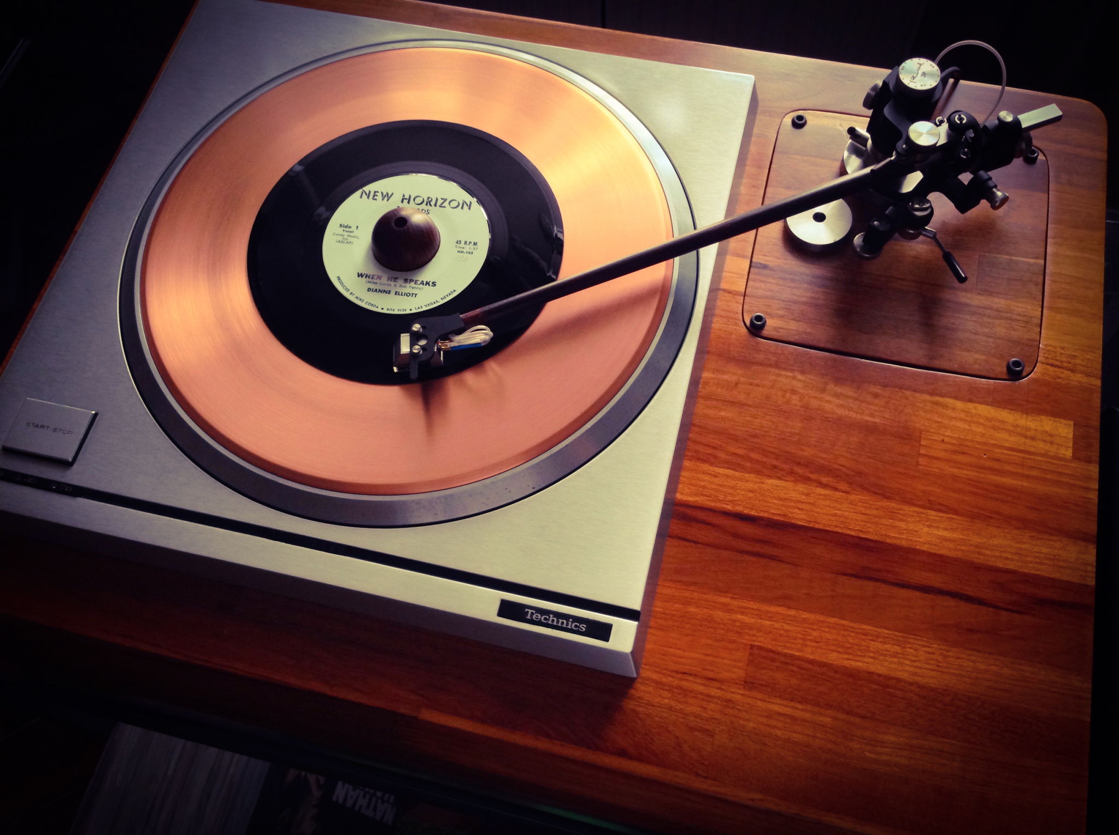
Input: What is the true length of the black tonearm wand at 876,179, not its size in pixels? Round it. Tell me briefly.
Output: Measured along its longest side, the black tonearm wand at 876,179 is about 35 cm.
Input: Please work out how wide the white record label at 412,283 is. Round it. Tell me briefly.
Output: The physical width of the white record label at 412,283 comes out to 9 cm.
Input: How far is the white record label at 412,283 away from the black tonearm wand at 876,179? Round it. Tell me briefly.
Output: Straight-line distance, the white record label at 412,283 to the black tonearm wand at 876,179: 24 cm.
